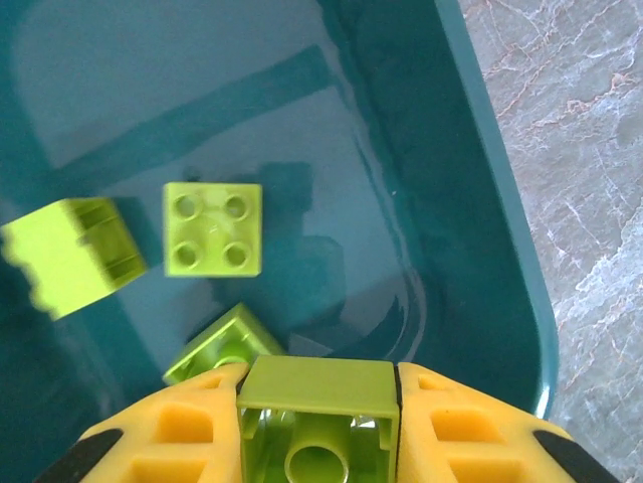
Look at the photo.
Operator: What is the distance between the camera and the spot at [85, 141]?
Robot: Close to 14 centimetres.
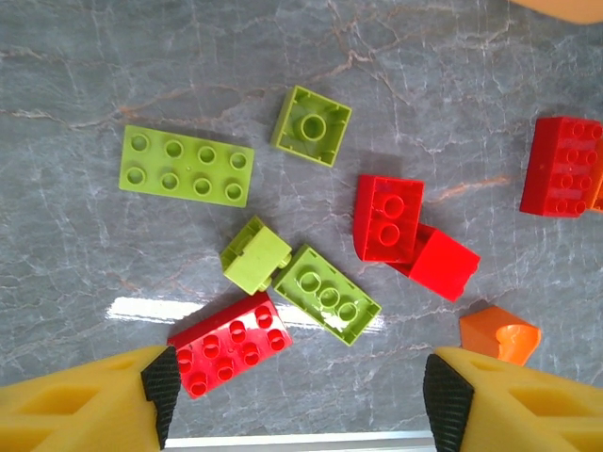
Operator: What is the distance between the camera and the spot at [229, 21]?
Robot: Close to 19 centimetres.
